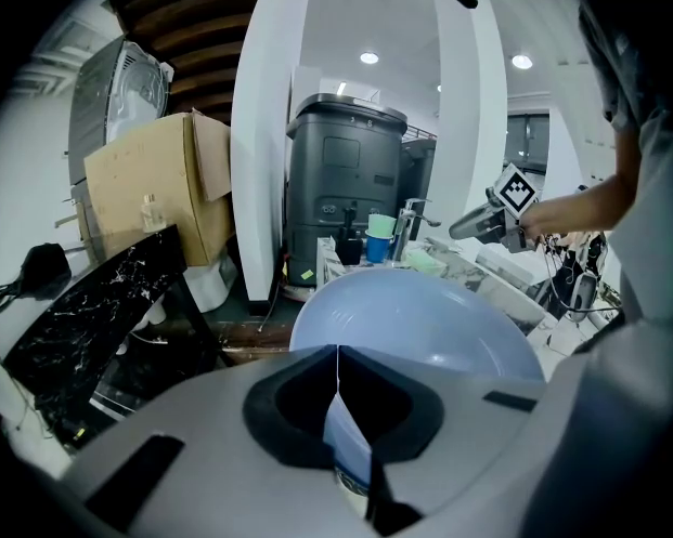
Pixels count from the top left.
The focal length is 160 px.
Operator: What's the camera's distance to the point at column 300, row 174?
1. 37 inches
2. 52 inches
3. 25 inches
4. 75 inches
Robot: 3.
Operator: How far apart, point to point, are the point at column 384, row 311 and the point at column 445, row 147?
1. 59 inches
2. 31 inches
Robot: 2.
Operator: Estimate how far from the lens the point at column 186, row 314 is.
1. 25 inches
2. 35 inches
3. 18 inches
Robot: 3.
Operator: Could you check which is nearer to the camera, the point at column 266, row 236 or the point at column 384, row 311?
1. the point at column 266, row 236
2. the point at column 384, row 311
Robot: 2.
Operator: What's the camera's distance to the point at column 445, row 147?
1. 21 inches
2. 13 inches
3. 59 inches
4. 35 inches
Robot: 1.
